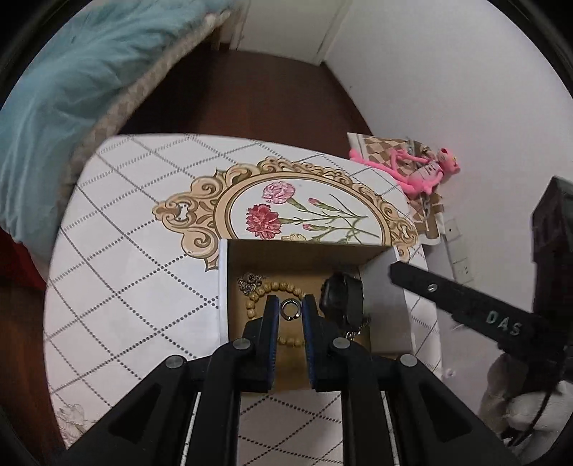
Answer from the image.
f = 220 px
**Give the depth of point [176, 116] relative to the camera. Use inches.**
34.8 in

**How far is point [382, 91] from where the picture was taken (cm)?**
102.8 cm

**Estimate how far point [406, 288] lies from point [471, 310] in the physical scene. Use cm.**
6.3 cm

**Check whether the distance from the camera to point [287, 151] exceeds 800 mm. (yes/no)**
No

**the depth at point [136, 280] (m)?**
0.192 m

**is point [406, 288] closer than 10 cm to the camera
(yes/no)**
No

